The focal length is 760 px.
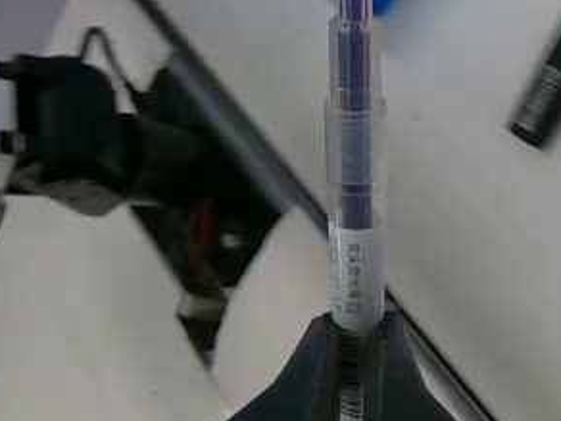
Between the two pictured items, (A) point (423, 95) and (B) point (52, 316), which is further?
(B) point (52, 316)

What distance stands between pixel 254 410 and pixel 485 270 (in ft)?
1.017

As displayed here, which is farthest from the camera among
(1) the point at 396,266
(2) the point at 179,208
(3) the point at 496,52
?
(2) the point at 179,208

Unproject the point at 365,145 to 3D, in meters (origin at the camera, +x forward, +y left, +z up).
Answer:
(0.121, -0.014, 0.010)

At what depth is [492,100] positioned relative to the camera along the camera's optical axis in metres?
0.394

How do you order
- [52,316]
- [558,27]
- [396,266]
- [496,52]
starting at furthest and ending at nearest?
[52,316] → [396,266] → [496,52] → [558,27]

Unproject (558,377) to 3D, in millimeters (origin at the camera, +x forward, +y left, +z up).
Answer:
(344, -133, -80)

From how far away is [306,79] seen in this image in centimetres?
51.1

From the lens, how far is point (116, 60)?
688 millimetres

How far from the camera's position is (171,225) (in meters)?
0.601

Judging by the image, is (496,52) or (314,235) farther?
(314,235)

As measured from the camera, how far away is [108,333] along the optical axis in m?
0.660

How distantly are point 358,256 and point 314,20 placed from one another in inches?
15.91

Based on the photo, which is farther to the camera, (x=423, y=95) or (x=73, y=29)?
(x=73, y=29)

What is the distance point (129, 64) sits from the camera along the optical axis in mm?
676

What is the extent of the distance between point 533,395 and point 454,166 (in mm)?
130

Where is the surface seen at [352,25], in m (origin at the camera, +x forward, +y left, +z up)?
(0.115, -0.011, 0.028)

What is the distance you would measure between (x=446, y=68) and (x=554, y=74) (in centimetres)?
7.9

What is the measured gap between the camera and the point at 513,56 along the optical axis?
0.387 meters

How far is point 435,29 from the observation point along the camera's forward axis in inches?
16.93

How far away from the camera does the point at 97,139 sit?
0.479m

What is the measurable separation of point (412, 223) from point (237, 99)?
0.196 m

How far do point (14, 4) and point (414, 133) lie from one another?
0.483 metres
